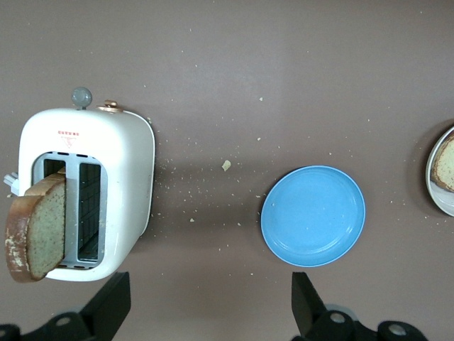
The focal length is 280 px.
Q1. Lateral shift needed to align the end effector with the blue plate at (314, 209), in meters?
A1. Roughly 0.174 m to the right for the blue plate at (314, 209).

Q2. alignment move for the bread slice at (35, 222), in meters?
A2. Needs 0.188 m to the left and 0.003 m up to point at the bread slice at (35, 222).

Q3. how far to strafe and how far to raise or lower to aim at the toaster at (103, 145)
(Unit: meters)
A3. Roughly 0.139 m to the left and 0.082 m up.

Q4. Ignoring left-right and up-down, how far ahead of the fingers along the tool axis is the toaster at (103, 145), in meters?
A4. 0.167 m forward.

Q5. Would the gripper still be short of the bread slice at (35, 222) after advancing 0.09 m in the direction it points?
A5. yes

Q6. Measured only along the gripper's pointing direction, how far away from the fingertips is the blue plate at (314, 209), in meters?
A6. The blue plate at (314, 209): 0.363 m.

